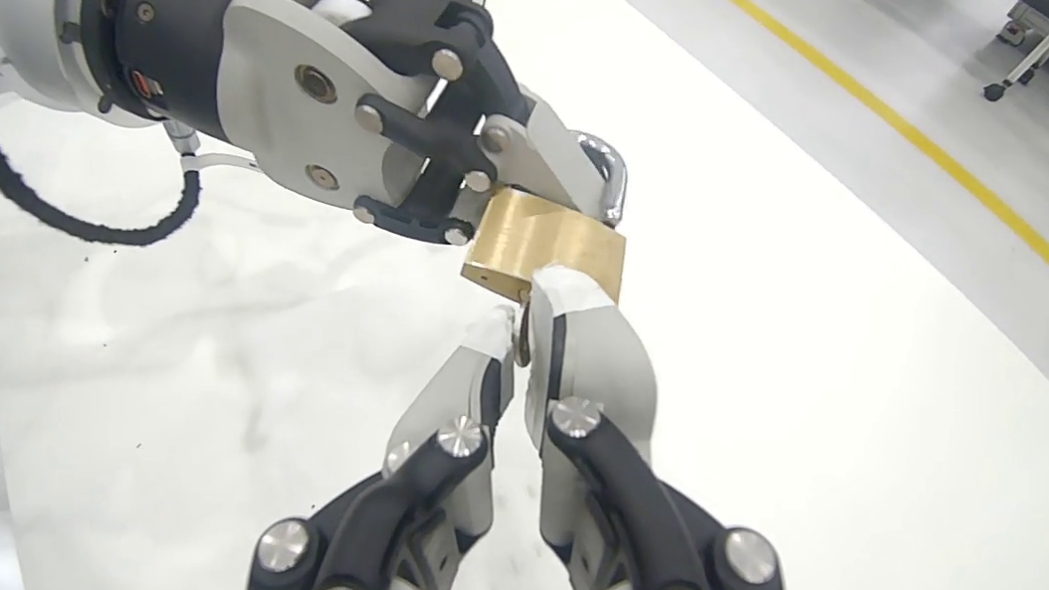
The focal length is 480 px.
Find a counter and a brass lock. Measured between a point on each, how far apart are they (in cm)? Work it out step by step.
Counter: at (846, 420), depth ≈ 28.2 cm
Brass lock: at (545, 249), depth ≈ 14.0 cm
Difference in the image plane ≈ 21.5 cm
Depth difference = 28.2 - 14.0 = 14.2 cm
Total distance = sqrt(difference in the image plane^2 + depth difference^2) = sqrt(21.5^2 + 14.2^2) = 25.8 cm
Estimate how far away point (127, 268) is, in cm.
30.7
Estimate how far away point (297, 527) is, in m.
0.073
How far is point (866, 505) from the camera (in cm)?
25.7
